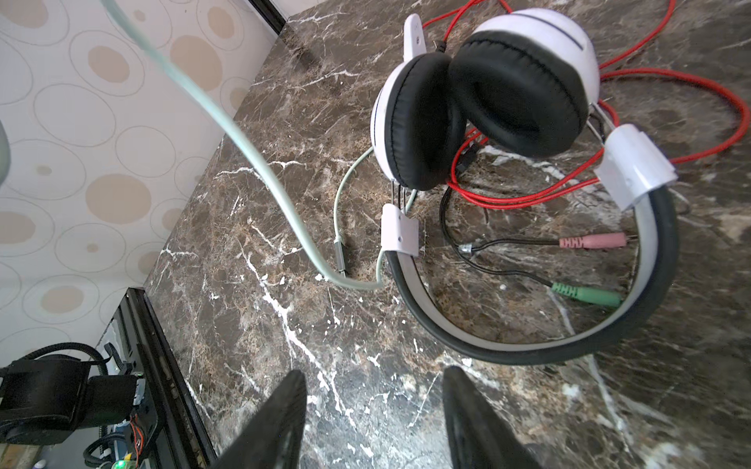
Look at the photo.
Q: Is nudging the white-and-black headset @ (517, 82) to the right in the camera frame the way to close the gap between it and the gripper?
A: no
Q: Picture a shutter sliding down over the image from the top. Which gets covered first: the pink plug or the white-and-black headset?
A: the white-and-black headset
Q: Looking from the bottom of the picture upward, is the pink plug seen later than the white-and-black headset?
A: no
